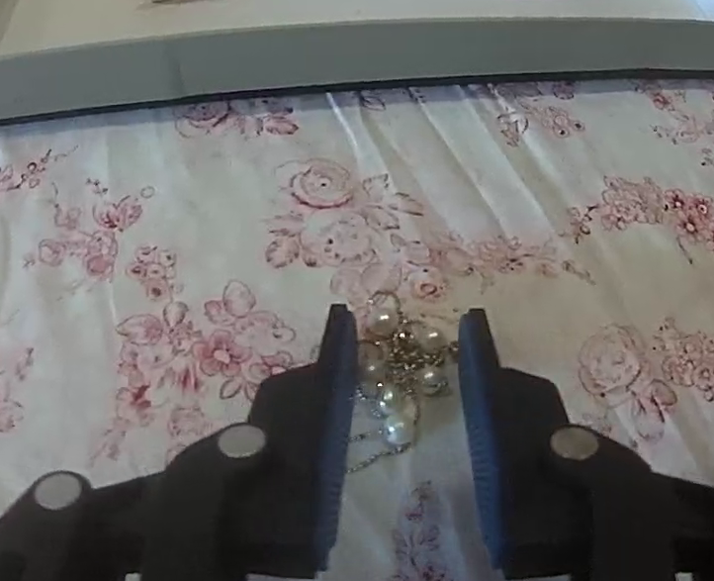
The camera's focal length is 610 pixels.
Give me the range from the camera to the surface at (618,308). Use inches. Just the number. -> 5.6
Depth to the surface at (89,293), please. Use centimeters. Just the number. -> 13.5
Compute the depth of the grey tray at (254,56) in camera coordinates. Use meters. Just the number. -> 0.152
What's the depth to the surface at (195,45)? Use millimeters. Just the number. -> 145
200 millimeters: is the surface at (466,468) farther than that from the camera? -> nope
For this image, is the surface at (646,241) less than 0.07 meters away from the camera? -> nope
